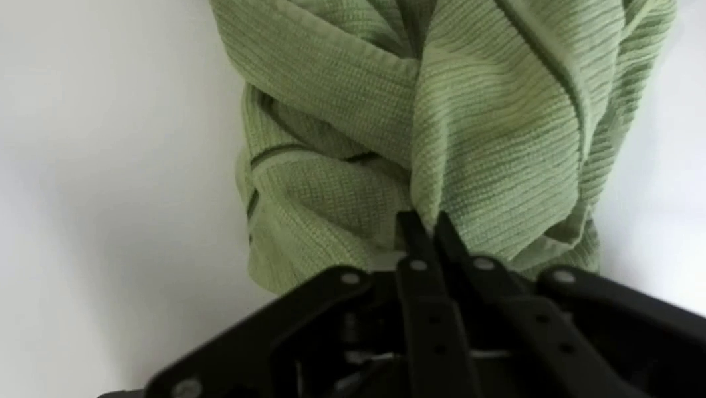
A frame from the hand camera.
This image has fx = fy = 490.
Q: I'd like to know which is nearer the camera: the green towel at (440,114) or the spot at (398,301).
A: the spot at (398,301)
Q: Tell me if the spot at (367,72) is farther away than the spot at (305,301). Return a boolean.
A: true
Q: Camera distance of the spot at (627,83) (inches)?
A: 8.6 inches
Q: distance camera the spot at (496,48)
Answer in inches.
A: 7.0 inches
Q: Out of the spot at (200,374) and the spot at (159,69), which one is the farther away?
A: the spot at (159,69)
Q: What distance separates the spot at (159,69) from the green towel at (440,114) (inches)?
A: 6.4 inches
